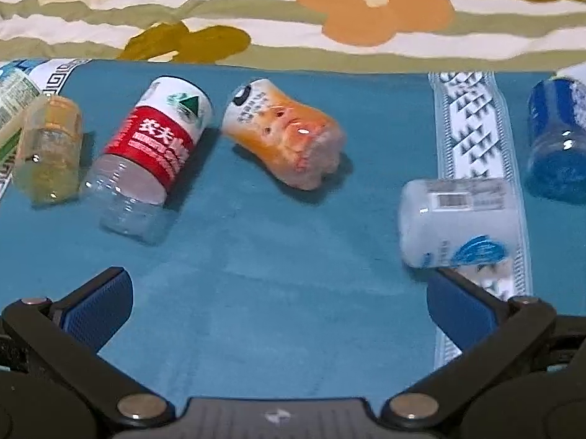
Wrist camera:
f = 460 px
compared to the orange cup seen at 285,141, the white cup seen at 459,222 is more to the right in this shot.
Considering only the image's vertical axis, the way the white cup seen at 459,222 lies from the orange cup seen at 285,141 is down.
